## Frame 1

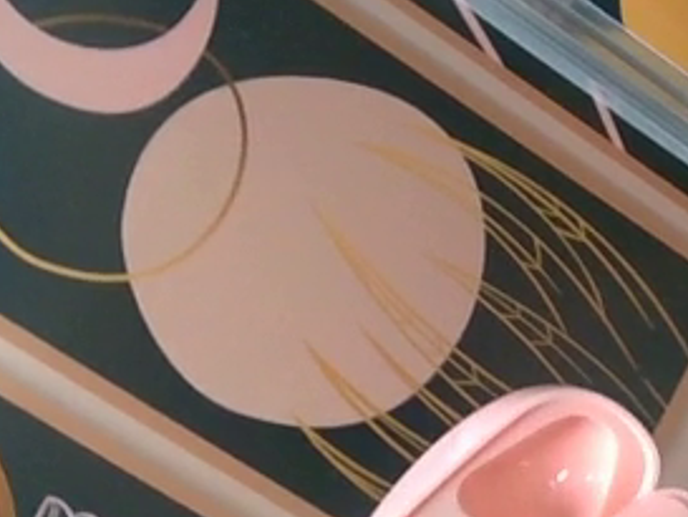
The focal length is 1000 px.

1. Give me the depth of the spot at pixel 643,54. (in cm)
75.2cm or so.
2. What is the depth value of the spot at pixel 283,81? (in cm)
It's about 73.6cm away.
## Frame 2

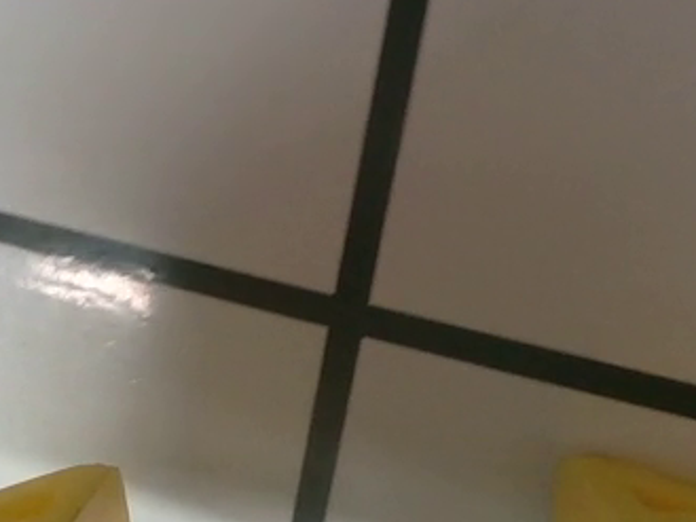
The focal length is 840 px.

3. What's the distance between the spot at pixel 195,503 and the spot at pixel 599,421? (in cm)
Looks like 5.0cm.
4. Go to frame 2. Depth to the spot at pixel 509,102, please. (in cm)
It's about 8.2cm away.
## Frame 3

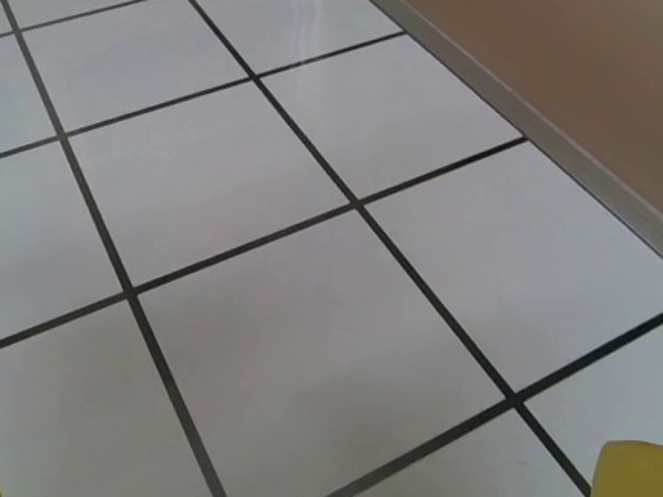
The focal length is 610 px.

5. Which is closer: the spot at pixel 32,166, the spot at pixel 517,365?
The spot at pixel 517,365 is in front.
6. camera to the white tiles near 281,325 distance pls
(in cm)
Maybe 21.8cm.
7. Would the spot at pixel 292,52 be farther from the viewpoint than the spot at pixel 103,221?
Yes.
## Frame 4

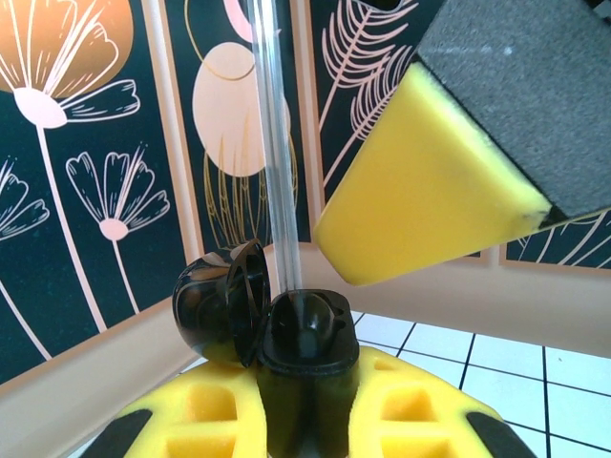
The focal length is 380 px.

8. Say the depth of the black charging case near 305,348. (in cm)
That's 7.2cm.
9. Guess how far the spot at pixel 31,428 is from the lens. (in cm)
45.0cm, roughly.
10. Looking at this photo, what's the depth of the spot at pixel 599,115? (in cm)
It's about 6.0cm away.
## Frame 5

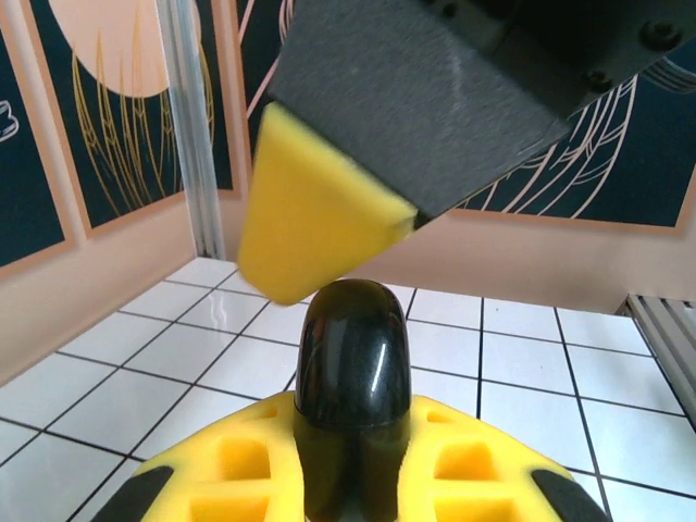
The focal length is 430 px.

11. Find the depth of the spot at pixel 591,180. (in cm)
The camera is 60.6cm from the spot at pixel 591,180.
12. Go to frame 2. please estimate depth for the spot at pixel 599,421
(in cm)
About 9.2cm.
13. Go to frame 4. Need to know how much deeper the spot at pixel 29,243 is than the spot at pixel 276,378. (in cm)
Around 36.8cm, I think.
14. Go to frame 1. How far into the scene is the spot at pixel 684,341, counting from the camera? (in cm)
Depth: 73.5cm.
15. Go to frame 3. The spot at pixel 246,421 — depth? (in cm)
19.5cm or so.
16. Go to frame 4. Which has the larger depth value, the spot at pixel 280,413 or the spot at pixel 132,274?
The spot at pixel 132,274 is farther.
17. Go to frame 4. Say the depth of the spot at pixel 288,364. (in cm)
The spot at pixel 288,364 sits about 6.9cm away.
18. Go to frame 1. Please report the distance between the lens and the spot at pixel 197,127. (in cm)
Somewhere near 71.7cm.
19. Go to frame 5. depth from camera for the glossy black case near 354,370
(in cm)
Its depth is about 6.9cm.
